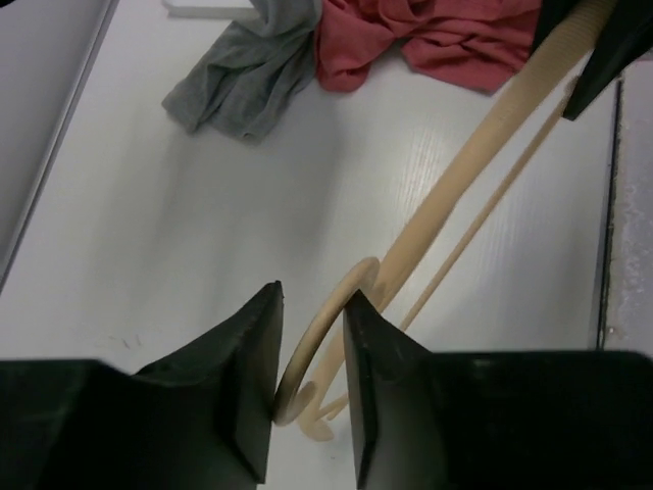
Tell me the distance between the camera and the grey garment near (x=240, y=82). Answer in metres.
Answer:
0.509 m
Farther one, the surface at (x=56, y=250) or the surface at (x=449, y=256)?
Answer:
The surface at (x=56, y=250)
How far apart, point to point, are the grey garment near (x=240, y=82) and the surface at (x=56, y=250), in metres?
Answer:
0.338 m
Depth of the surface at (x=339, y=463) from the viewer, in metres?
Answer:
0.389 m
